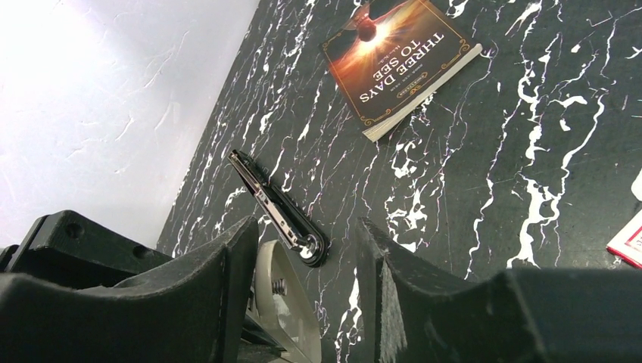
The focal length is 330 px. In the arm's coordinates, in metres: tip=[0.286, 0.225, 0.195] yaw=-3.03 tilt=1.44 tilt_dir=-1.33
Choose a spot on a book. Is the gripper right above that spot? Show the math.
Book: pixel (400, 48)
Where the gripper would land: (466, 284)
Gap right in the picture ≈ -0.008 m
Gap up in the picture ≈ 0.274 m
Picture right, in the arm's axes = (cos(yaw), sin(yaw)) = (cos(-3.03), sin(-3.03)) = (-0.994, -0.111)
Picture up, in the arm's axes = (-sin(yaw), cos(yaw)) = (0.111, -0.994)
Move = gap right × picture right + gap up × picture up = -0.008 × (-0.994, -0.111) + 0.274 × (0.111, -0.994) = (0.038, -0.271) m
Goal = tip + move = (0.286, 0.225) + (0.038, -0.271) = (0.324, -0.046) m
Length of the move = √(0.038² + (-0.271)²) = 0.274 m
Lined up (within 0.02 m)? 0.274 ≥ 0.02, so no
